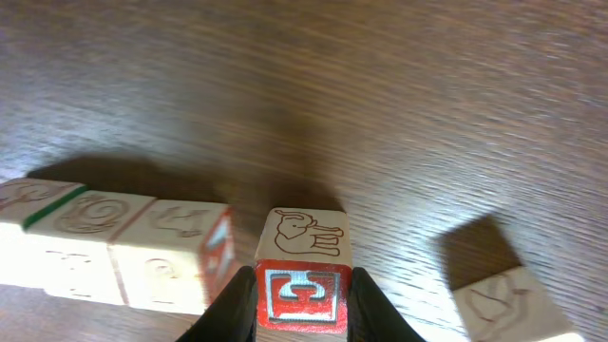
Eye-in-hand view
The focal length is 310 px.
Which way should I push the red-and-white block at (302, 255) to get it farther from the snail block at (174, 248): right or left, from the camera's view?
=> right
Which direction in the camera image, right or left, would you advise sending the gripper so it ends up nearer the snail block at (174, 248)?
=> left
If the goal is to get the pale block at (70, 237) nearer the photo's vertical midline, should I tap its left or right side?
=> left
Would shifting the gripper slightly leftward, as seen by the camera, bring it nearer to the pale block at (70, 237)?
=> yes
